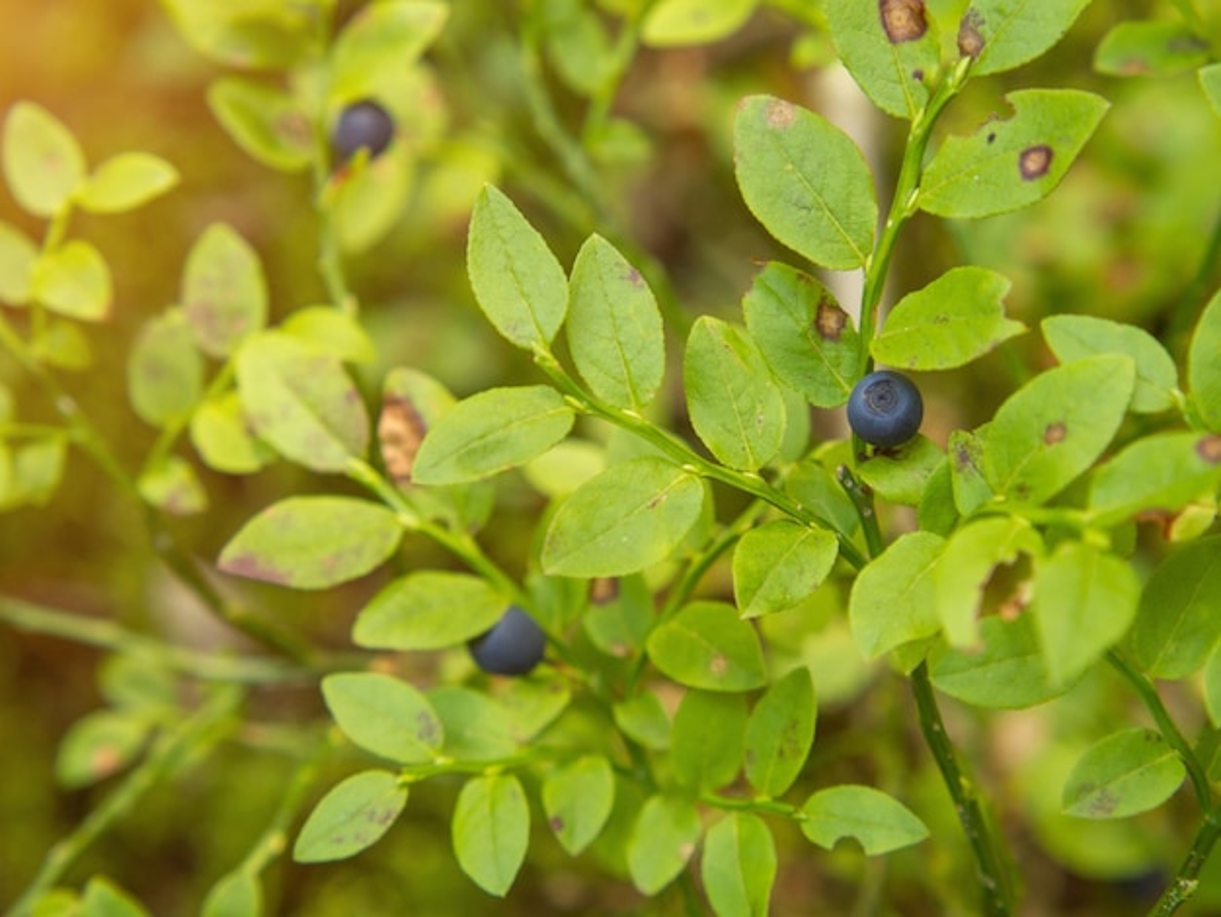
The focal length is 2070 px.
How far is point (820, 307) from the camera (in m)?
0.206
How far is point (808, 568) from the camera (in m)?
0.200
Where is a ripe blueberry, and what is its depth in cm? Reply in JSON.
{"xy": [886, 408], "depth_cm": 20.1}
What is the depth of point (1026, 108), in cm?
20.1
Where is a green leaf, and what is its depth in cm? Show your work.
Location: (1011, 155)
Edges: (923, 209), (1104, 100)
Size in the image = √((1104 - 923)² + (209 - 100)²) = 211 px
True size ≈ 2.1 cm
Depth = focal length × true size / size in the image = 2070 × 2.1 / 211 = 20.6 cm
